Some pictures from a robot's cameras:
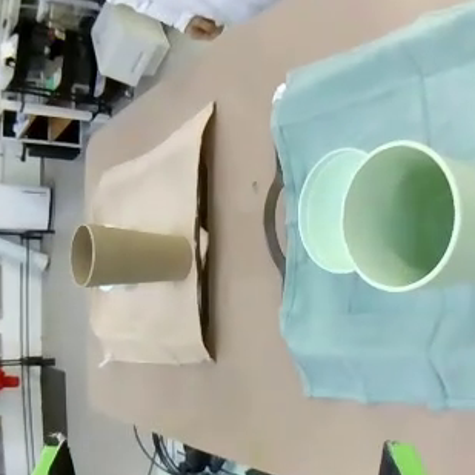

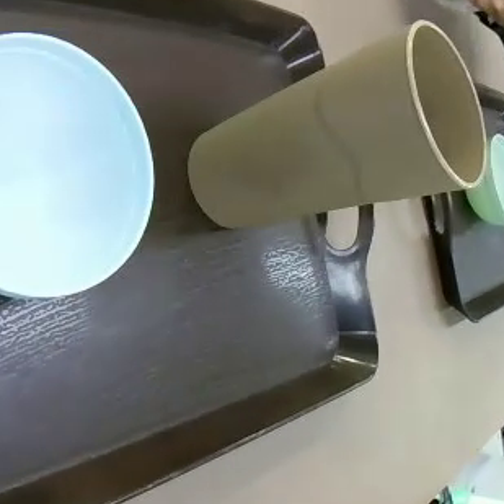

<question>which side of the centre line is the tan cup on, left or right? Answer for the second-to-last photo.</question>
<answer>left</answer>
